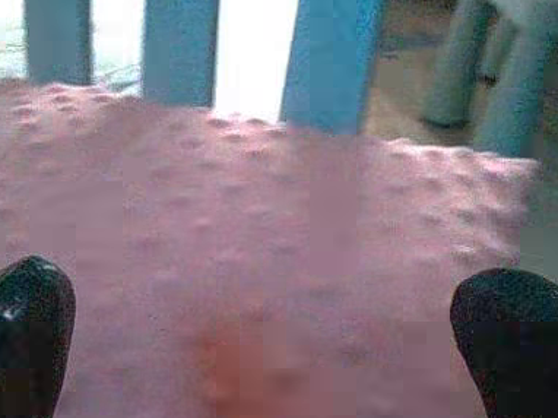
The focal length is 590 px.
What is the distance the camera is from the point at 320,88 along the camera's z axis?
33.6 cm

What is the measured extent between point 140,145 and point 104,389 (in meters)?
0.112

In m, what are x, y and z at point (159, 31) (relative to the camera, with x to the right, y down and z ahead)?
(-0.069, -0.103, 0.349)

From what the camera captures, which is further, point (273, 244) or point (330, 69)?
point (330, 69)

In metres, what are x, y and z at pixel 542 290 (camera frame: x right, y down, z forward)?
(0.038, 0.012, 0.090)

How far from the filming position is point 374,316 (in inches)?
6.79

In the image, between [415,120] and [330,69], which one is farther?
[415,120]

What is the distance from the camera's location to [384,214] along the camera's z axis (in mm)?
212

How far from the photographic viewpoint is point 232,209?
202 millimetres

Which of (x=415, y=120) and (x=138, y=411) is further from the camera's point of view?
(x=415, y=120)

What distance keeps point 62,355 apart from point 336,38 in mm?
269

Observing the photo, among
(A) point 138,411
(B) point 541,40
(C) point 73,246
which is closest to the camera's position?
(A) point 138,411

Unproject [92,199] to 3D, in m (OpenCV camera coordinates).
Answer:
(-0.064, -0.003, 0.200)

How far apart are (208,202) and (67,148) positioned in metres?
0.066

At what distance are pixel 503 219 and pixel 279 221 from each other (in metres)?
0.092

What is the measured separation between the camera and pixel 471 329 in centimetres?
10.3

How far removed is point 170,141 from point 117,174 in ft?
0.108

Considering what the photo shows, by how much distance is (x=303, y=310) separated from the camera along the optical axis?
0.171 metres

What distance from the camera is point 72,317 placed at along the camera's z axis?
10.1cm

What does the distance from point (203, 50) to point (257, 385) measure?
25.8 centimetres

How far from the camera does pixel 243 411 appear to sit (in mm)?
148

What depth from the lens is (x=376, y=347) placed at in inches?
6.50

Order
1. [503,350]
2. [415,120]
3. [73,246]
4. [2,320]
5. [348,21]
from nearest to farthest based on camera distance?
1. [2,320]
2. [503,350]
3. [73,246]
4. [348,21]
5. [415,120]
